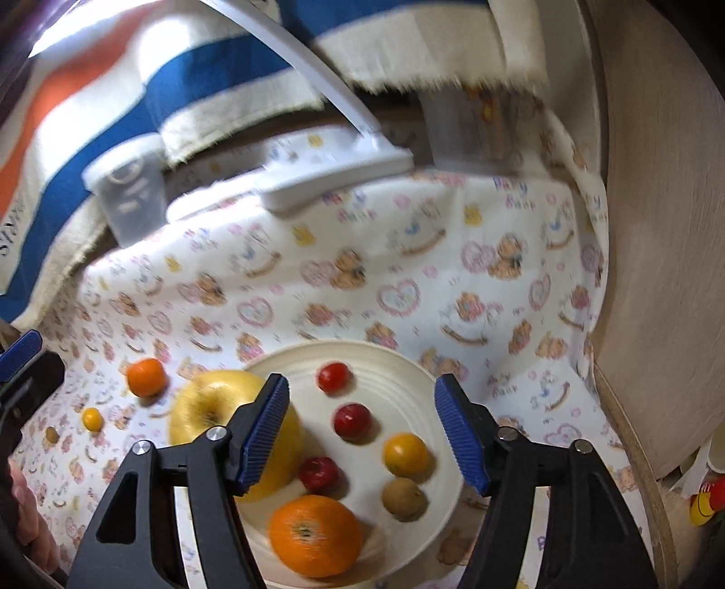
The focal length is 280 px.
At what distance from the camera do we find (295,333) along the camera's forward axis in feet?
0.85

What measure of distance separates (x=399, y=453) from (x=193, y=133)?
310mm

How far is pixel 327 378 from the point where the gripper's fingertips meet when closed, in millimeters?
91

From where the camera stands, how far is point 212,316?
25.1cm

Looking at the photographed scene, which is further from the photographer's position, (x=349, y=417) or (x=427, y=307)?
(x=427, y=307)

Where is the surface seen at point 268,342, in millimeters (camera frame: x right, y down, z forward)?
(-93, 37, 264)

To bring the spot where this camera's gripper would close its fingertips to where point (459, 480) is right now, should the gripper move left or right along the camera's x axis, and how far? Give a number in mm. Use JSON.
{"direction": "right", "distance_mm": 53}

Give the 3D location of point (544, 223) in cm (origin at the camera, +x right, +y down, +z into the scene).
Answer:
(15.3, -6.9, 18.9)

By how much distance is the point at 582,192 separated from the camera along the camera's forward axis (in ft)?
0.53

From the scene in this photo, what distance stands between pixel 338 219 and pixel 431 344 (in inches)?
5.17

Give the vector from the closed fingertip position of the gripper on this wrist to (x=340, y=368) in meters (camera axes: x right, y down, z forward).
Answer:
(-0.018, 0.013, 0.089)

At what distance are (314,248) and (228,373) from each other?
0.11m

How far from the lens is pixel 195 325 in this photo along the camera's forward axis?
25.8cm

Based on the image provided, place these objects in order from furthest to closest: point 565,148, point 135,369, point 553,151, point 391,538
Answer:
1. point 135,369
2. point 553,151
3. point 565,148
4. point 391,538

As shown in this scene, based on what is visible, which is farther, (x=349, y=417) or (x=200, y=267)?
(x=200, y=267)

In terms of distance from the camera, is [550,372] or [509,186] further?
[550,372]

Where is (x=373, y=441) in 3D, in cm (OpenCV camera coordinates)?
(0.8, 9.5, 17.8)

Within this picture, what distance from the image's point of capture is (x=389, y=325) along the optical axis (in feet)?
0.81

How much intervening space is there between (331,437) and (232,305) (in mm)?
151

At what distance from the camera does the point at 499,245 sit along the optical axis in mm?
200

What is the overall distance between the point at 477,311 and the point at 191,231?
25.4cm

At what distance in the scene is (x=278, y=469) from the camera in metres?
0.13

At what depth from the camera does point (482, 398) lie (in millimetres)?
224

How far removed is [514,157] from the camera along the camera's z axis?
189 millimetres

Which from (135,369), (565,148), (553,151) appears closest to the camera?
(565,148)

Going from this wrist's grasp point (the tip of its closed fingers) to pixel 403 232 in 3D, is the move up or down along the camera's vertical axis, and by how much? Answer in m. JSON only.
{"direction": "up", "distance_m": 0.092}

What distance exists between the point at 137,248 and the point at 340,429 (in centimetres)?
26.3
